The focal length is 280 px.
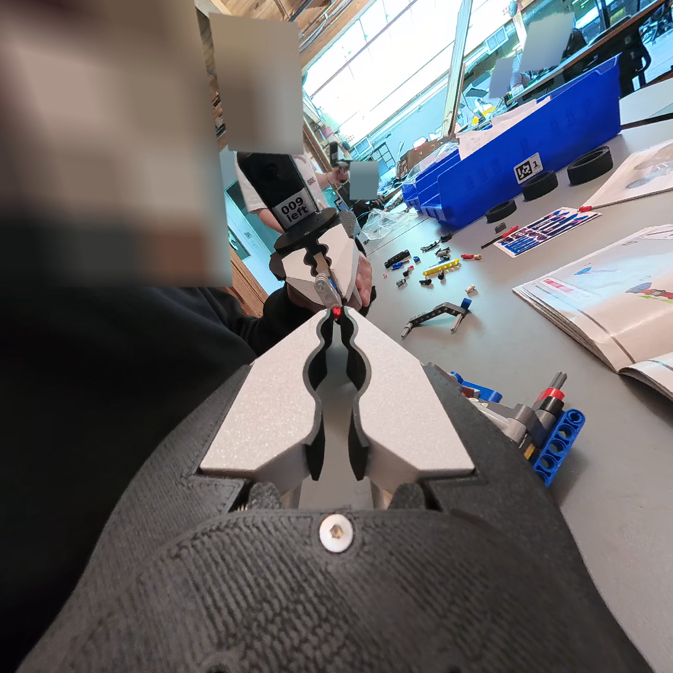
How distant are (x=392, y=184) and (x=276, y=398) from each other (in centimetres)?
395.9

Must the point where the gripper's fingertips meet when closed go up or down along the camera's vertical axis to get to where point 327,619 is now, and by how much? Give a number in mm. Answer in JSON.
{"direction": "down", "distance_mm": 55}

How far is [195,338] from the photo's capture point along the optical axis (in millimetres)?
295

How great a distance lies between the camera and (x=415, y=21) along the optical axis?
457.4cm

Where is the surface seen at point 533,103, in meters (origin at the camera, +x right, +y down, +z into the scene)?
(0.400, -0.473, 0.573)

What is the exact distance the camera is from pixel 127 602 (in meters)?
0.042

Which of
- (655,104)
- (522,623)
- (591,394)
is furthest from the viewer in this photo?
(655,104)

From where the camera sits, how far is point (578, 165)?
0.389 m

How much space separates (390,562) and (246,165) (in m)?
0.282

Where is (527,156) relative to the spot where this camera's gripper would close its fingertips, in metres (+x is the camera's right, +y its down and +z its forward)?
(0.315, -0.282, 0.313)

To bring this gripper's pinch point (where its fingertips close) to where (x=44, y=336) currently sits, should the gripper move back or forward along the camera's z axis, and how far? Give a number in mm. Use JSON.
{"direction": "forward", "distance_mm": 44}

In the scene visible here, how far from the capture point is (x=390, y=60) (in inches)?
192.40

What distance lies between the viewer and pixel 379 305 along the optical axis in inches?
17.45

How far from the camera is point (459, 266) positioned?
390mm

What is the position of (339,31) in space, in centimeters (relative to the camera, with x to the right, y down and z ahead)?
(4.2, -433.3, 401.4)

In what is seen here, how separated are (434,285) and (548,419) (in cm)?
28.5

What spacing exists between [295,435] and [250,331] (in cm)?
34.6

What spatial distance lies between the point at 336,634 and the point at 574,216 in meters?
0.422

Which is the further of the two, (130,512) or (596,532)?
(596,532)

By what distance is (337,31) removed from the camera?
4014 mm

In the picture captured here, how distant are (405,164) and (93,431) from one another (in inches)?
74.53

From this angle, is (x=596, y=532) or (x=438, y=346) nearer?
(x=596, y=532)

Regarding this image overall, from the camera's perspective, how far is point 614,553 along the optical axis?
0.331ft

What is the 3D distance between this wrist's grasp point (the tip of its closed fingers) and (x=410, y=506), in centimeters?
10.9

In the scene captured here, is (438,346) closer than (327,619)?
No

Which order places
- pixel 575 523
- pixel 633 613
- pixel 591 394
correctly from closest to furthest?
pixel 633 613 < pixel 575 523 < pixel 591 394

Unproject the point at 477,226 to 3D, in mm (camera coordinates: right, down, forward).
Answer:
(241, -188, 482)
